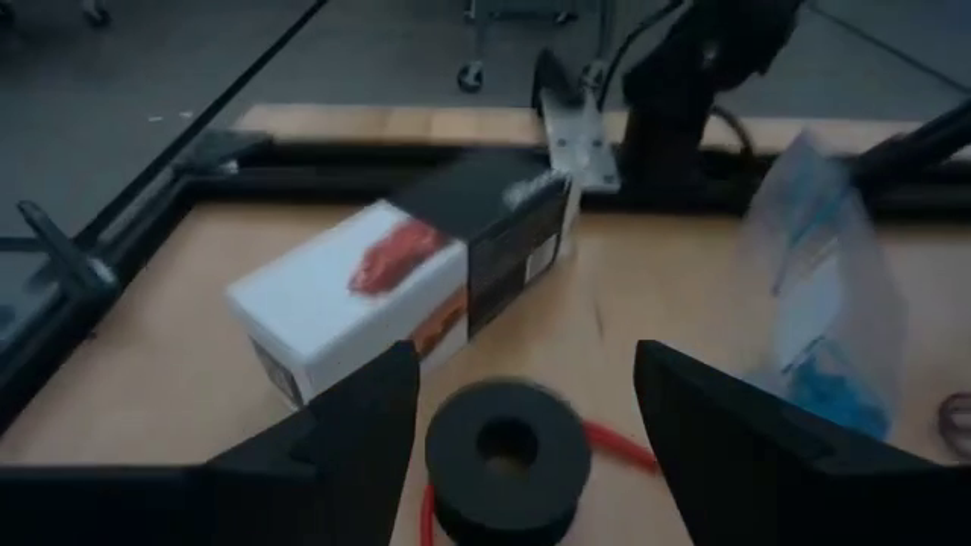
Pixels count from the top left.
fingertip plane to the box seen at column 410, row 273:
111mm
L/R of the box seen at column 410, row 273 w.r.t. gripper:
left
